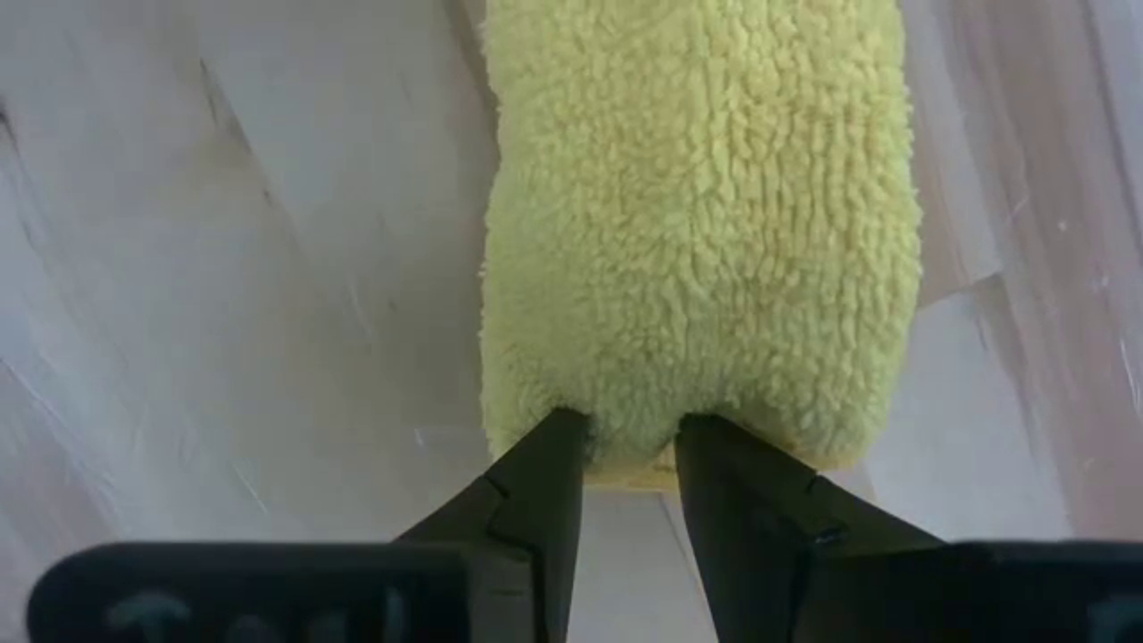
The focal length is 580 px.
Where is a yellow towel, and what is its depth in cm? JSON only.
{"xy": [704, 249], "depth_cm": 8.9}
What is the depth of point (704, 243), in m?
0.089
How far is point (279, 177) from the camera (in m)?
0.101
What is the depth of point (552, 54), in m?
0.090
